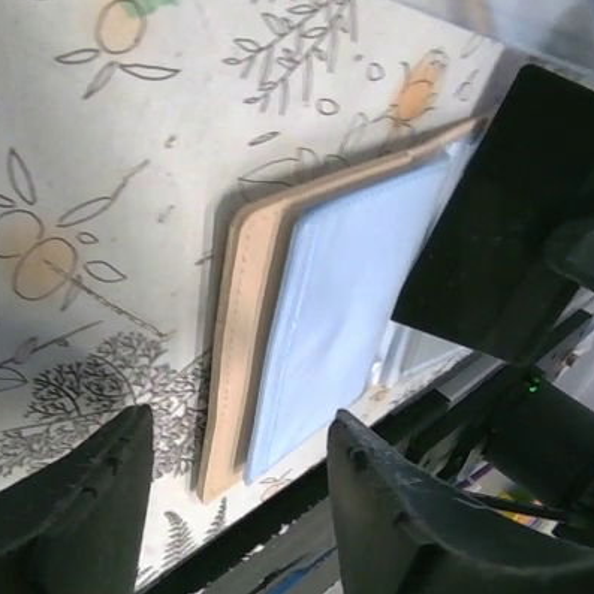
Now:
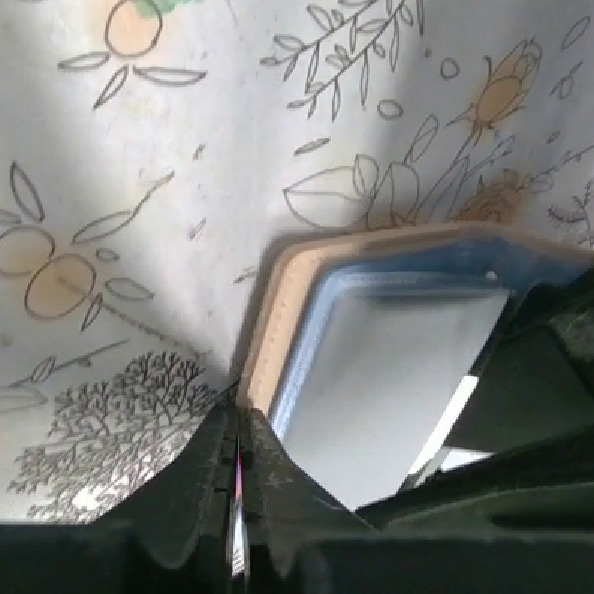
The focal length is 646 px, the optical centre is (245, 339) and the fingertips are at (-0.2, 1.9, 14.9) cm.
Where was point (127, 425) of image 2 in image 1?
[97, 406]
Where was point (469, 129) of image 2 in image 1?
[390, 126]
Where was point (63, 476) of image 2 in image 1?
[36, 459]
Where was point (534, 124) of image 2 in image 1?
[442, 123]
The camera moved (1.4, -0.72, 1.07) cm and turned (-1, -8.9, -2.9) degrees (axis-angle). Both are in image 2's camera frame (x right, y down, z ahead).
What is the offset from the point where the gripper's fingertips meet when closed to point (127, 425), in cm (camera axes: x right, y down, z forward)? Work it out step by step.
Same point in image 1: (97, 406)
Lens distortion: small
With the camera's turn undone = (97, 406) rotated by (1, 8.9, 2.9) degrees = (197, 388)
Shift in x = 197 - 127 = 70 px
Pixels from centre = 197 - 245 = -48 px
Depth = (focal length * move right - pixels from centre * move ahead) / shift = (646 * 1.4 - (-48) * 1.07) / 70 = (904.4 - (-51.36)) / 70 = 955.76 / 70 = 13.7 cm
Right of the camera = (x - centre x) * depth / focal length = (127 - 245) * 13.7 / 646 = -2.5 cm
Down from the camera = (y - centre y) * depth / focal length = (425 - 339) * 13.7 / 646 = 1.8 cm
Offset = (right, down, depth) - fingertips = (-2.5, 1.8, 13.7) - (-0.2, 1.9, 14.9) = (-2.3, -0.1, -1.2) cm
Is that point where the fingertips would close? maybe
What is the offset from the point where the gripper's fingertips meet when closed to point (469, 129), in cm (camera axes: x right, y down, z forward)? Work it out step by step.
Same point in image 1: (390, 126)
Lens distortion: small
With the camera's turn undone = (390, 126) rotated by (1, 8.9, 2.9) degrees = (513, 113)
Shift in x = 513 - 469 = 44 px
Pixels from centre = 513 - 245 = 268 px
Depth = (focal length * move right - pixels from centre * move ahead) / shift = (646 * 1.4 - 268 * 1.07) / 44 = (904.4 - 286.76) / 44 = 617.64 / 44 = 14.0 cm
Right of the camera = (x - centre x) * depth / focal length = (469 - 245) * 14.0 / 646 = 4.9 cm
Down from the camera = (y - centre y) * depth / focal length = (129 - 339) * 14.0 / 646 = -4.6 cm
Offset = (right, down, depth) - fingertips = (4.9, -4.6, 14.0) - (-0.2, 1.9, 14.9) = (5.1, -6.5, -0.9) cm
Is that point where the fingertips would close? no
